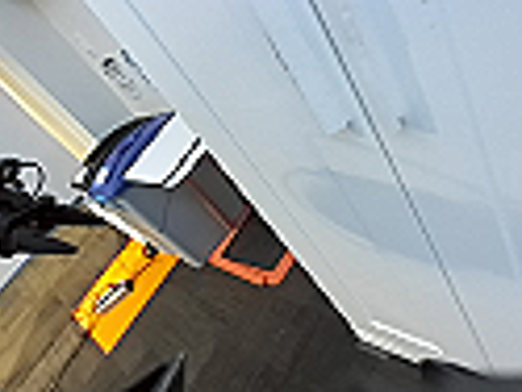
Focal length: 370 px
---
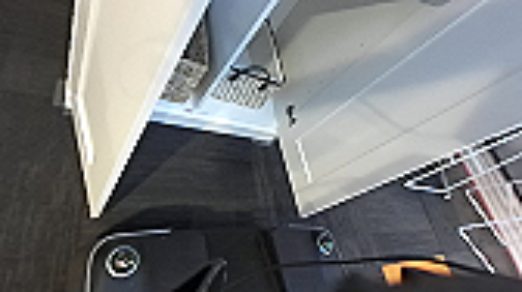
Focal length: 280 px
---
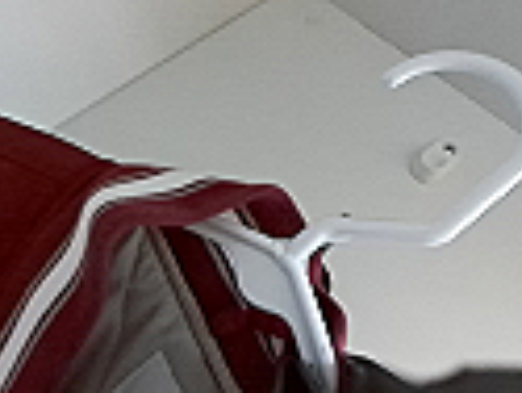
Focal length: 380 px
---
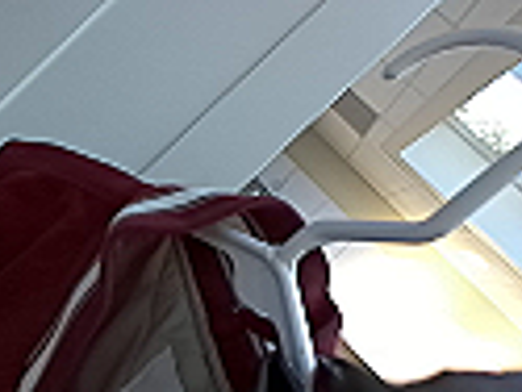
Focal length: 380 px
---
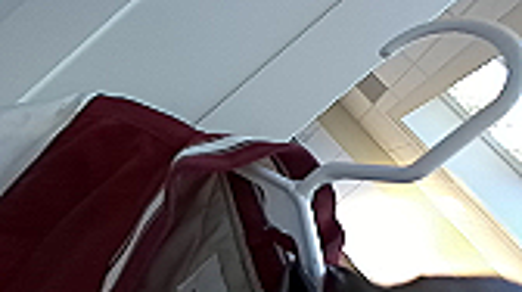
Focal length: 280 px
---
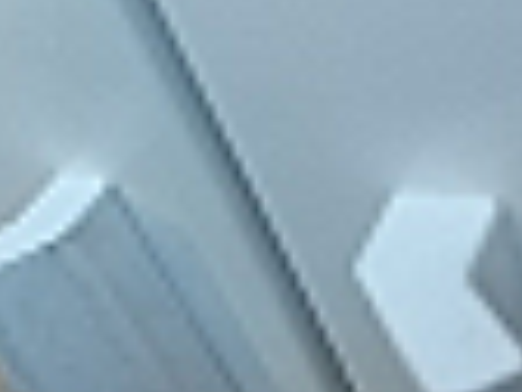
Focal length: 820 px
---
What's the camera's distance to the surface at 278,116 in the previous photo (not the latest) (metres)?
0.34
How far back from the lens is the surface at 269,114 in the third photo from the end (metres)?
0.44
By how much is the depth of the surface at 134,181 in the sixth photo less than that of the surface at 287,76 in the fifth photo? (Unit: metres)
0.21
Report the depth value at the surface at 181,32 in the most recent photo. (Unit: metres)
0.11
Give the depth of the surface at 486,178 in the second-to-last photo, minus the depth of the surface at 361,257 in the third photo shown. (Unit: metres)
1.58
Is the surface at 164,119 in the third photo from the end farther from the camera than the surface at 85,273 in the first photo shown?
No.
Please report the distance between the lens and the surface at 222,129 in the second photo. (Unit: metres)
1.12
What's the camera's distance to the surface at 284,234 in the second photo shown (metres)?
0.76
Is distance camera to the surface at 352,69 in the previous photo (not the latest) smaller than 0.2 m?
No.
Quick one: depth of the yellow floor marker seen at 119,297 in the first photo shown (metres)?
1.98
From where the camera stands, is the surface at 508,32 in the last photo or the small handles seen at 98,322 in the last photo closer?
surface at 508,32 in the last photo
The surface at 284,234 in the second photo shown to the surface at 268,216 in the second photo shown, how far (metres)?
0.34
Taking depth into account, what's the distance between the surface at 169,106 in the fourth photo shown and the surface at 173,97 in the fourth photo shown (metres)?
0.01
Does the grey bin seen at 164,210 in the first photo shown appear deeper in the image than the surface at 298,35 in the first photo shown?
Yes.
